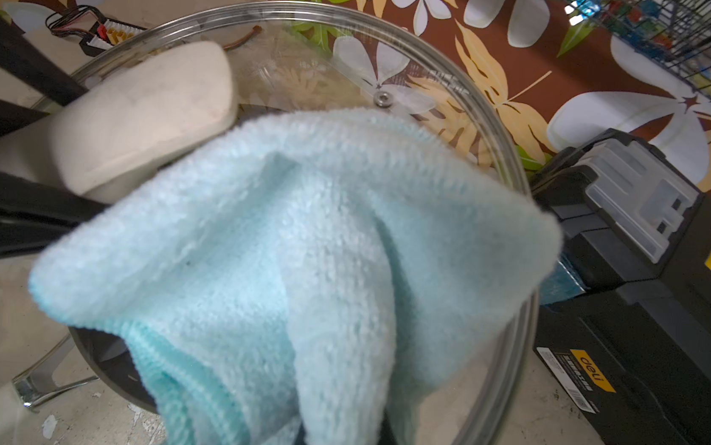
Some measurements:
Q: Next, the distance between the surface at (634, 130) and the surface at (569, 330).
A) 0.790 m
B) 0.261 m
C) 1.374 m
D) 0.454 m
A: B) 0.261 m
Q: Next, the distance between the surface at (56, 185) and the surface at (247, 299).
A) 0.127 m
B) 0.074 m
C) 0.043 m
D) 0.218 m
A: B) 0.074 m
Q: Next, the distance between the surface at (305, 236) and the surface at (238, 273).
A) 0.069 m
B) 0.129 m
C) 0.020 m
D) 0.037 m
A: C) 0.020 m
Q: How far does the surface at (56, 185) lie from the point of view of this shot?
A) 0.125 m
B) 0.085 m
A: B) 0.085 m
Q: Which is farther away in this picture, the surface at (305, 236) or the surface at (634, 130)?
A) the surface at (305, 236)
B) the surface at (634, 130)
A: B) the surface at (634, 130)
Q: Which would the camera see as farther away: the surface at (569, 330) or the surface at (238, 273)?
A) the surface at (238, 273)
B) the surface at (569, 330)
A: B) the surface at (569, 330)
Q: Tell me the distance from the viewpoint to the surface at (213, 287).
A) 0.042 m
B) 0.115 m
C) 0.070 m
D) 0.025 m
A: C) 0.070 m
